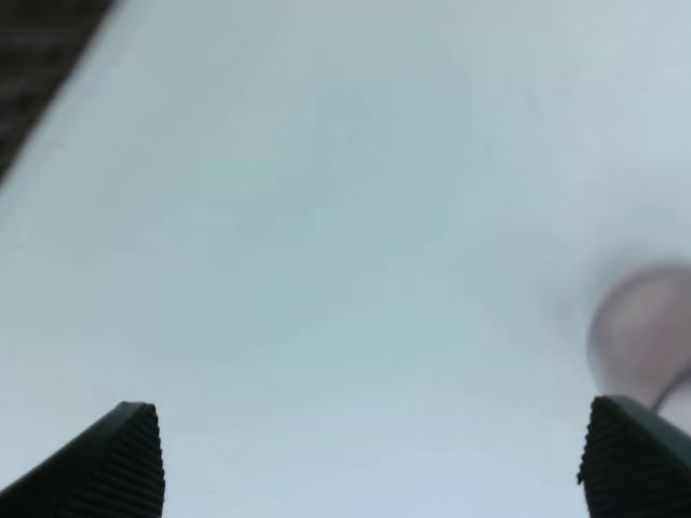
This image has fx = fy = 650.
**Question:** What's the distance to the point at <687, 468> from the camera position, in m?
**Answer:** approximately 0.087 m

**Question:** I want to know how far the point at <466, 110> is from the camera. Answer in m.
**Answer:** approximately 0.242 m

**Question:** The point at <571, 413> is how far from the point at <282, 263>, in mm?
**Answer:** approximately 125 mm

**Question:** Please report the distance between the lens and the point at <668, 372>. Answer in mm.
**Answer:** approximately 240 mm

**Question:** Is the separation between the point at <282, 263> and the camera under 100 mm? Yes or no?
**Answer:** no

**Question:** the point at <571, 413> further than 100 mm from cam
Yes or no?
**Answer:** yes

